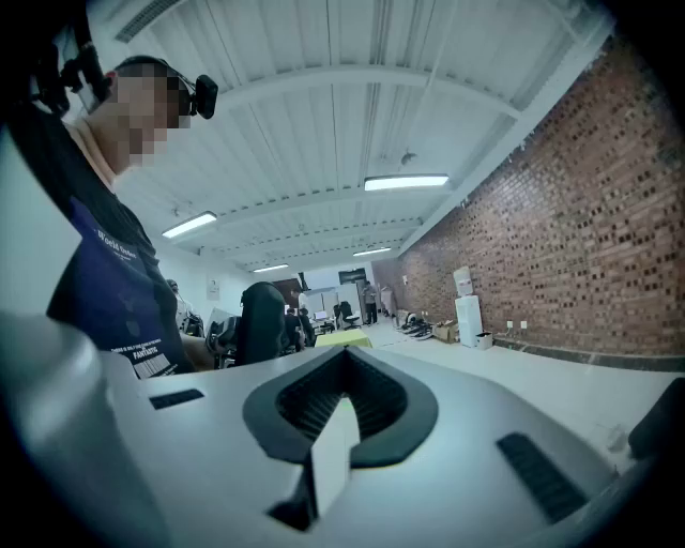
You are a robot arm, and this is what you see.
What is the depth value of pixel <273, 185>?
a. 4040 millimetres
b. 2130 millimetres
b.
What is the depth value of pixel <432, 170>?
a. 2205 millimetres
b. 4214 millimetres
a.
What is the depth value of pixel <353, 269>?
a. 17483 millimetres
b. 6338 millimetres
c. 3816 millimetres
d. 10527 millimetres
b.
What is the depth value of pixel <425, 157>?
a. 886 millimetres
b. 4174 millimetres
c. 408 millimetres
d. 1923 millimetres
d.
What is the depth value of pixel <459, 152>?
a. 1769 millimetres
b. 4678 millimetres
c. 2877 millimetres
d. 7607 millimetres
a.
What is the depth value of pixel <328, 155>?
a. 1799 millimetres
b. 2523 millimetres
a.
